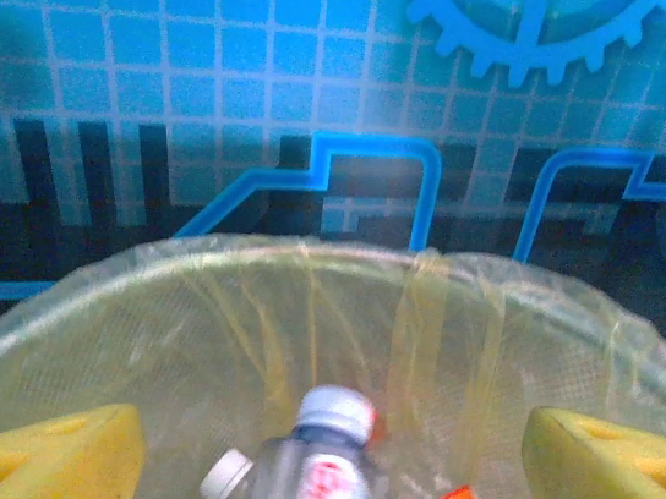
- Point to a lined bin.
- x=301, y=306
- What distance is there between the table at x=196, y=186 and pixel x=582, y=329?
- Table not visible.
